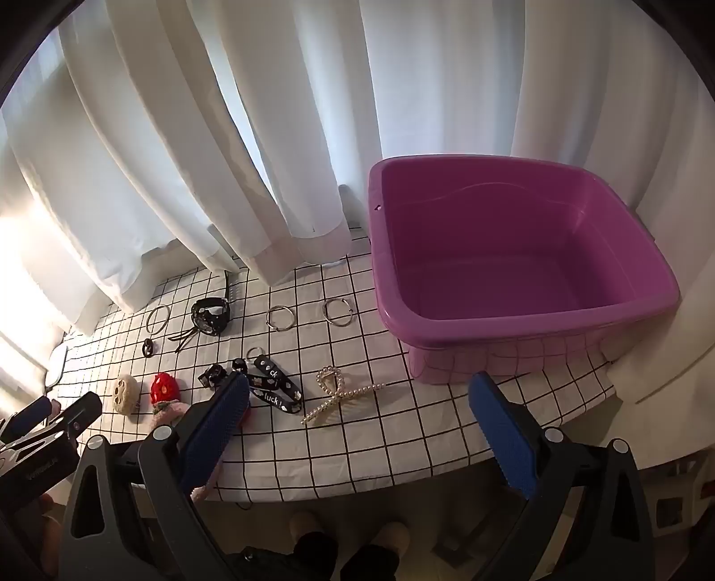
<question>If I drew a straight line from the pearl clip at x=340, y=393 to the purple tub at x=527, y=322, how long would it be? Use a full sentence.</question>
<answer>The real-world distance between the pearl clip at x=340, y=393 and the purple tub at x=527, y=322 is approximately 9.8 inches.</answer>
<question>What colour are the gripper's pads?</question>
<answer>Dark blue</answer>
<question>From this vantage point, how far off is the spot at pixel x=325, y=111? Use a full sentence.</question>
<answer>From the viewpoint of this photo, the spot at pixel x=325, y=111 is 12.6 inches away.</answer>
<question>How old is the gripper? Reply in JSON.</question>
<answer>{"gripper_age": null, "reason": "can't tell from the photo"}</answer>
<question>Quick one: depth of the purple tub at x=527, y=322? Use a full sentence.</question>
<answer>In this image, the depth of the purple tub at x=527, y=322 is roughly 7.0 inches.</answer>
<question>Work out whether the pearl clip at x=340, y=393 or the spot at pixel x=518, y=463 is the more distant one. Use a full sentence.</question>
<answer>Of the pair the pearl clip at x=340, y=393 and the spot at pixel x=518, y=463, the one farther out is the pearl clip at x=340, y=393.</answer>
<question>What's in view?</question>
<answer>A purple tub, a beaded clip, metal rings, black strap-like items and a few small objects sit on a checked cloth in front of white curtains.</answer>
